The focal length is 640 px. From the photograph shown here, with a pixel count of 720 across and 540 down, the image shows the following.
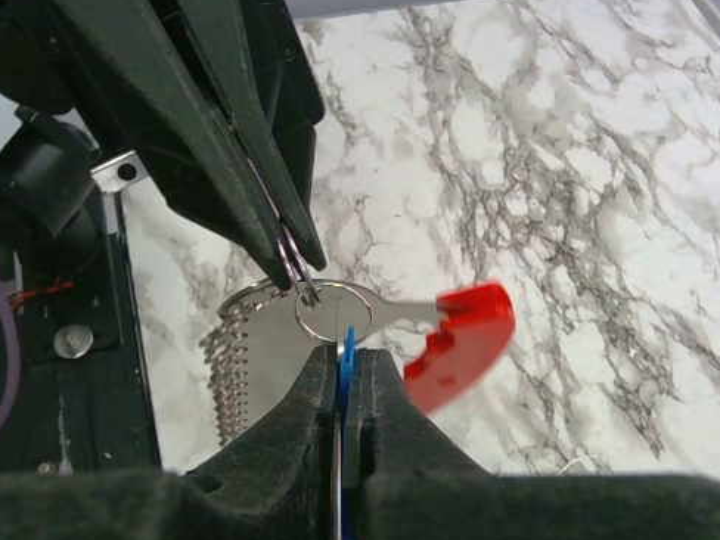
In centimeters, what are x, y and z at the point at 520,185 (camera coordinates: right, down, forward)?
(15.8, -8.3, 62.6)

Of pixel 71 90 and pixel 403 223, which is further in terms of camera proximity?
pixel 403 223

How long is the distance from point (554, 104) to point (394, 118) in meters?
0.18

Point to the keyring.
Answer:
(334, 313)

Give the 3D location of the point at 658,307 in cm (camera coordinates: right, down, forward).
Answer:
(27.1, 3.4, 56.8)

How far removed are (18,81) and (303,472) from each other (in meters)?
0.27

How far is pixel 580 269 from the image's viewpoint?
58.3cm

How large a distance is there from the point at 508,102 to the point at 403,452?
647 millimetres

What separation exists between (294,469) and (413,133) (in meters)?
0.60

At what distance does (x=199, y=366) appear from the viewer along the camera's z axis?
0.52 metres

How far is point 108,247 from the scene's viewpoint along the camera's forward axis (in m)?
0.55

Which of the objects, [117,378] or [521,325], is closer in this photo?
[117,378]

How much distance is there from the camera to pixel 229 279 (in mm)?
560

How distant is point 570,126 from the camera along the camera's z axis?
66.8 cm

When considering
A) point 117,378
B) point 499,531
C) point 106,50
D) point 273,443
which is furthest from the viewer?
point 117,378

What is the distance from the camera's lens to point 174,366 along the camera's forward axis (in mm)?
519

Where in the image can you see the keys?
[345, 357]

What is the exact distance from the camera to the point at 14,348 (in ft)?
1.44

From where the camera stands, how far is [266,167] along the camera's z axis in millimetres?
150
